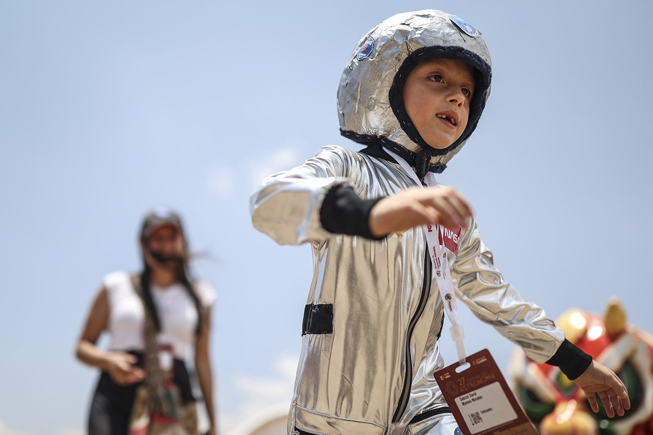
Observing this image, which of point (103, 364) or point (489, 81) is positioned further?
point (103, 364)

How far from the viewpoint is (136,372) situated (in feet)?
9.46

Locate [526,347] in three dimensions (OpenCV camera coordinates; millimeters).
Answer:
(655, 427, 2266)

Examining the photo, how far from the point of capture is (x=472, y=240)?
2338 mm

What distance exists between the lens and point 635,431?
20.1 feet

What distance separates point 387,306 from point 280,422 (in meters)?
2.54

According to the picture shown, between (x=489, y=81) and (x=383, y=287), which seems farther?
(x=489, y=81)

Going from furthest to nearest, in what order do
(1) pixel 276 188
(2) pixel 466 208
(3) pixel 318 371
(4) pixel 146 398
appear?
(4) pixel 146 398, (3) pixel 318 371, (1) pixel 276 188, (2) pixel 466 208

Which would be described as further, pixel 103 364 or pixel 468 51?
pixel 103 364

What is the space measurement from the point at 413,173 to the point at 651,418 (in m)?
5.17

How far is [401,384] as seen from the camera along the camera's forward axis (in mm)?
1833

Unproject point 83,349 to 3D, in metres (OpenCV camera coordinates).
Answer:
(-1.07, 0.58, 3.03)

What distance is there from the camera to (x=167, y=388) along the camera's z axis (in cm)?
296

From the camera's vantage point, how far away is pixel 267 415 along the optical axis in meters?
4.20

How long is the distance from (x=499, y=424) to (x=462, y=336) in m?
0.24

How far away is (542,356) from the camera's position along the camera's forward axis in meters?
2.25

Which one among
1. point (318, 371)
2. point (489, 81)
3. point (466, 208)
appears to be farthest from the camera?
point (489, 81)

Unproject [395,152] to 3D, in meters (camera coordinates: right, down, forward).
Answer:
(0.21, -0.20, 2.11)

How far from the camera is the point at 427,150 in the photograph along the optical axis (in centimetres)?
213

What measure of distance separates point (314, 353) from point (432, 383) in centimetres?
38

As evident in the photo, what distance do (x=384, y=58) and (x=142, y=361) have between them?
169cm

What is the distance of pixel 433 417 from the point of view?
1876 millimetres

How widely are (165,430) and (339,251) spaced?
4.96 ft
